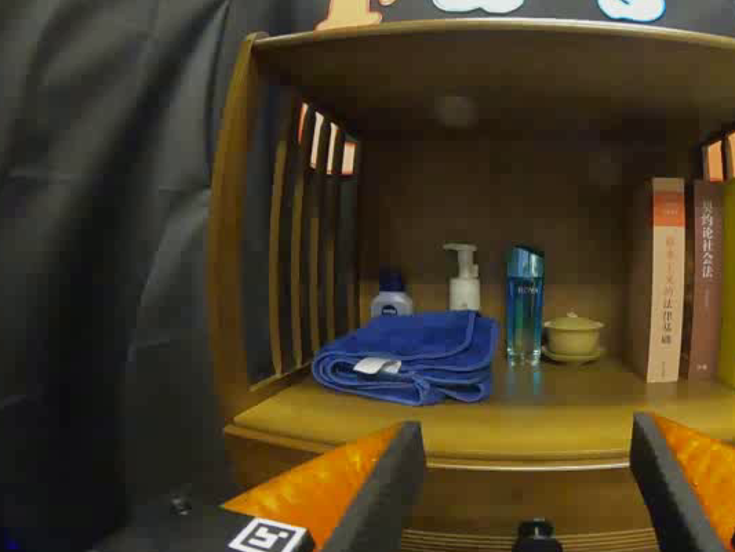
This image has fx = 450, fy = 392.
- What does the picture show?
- A gripper faces a wooden shelf holding a folded blue cloth, some bottles, a small lidded cup on a saucer and several upright books, with dark fabric hanging to the left.
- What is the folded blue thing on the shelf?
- It is a folded blue towel or cloth.
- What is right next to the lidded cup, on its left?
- A tall blue-green bottle
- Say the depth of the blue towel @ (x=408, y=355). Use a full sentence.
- The blue towel @ (x=408, y=355) lies at roughly 0.465 m from the camera.
